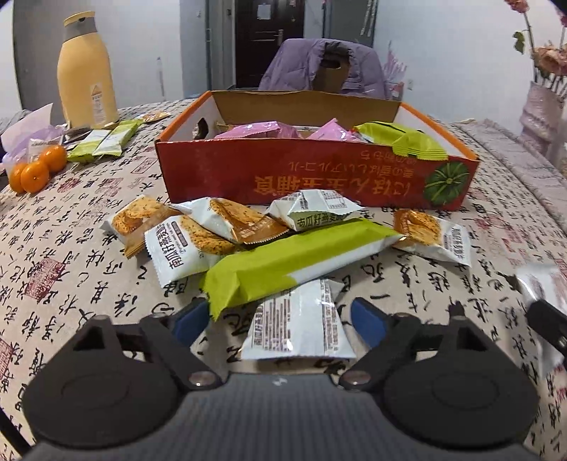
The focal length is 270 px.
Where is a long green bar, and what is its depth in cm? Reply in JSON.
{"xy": [291, 259], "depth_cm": 16.0}
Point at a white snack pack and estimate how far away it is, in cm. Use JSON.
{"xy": [301, 323], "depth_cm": 13.6}
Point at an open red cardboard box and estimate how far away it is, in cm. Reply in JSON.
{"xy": [319, 181], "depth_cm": 23.7}
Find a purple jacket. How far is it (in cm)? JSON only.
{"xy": [301, 65], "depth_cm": 99.8}
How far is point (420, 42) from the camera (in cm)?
126.5
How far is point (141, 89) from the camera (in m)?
2.266
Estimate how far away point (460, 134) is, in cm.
53.2
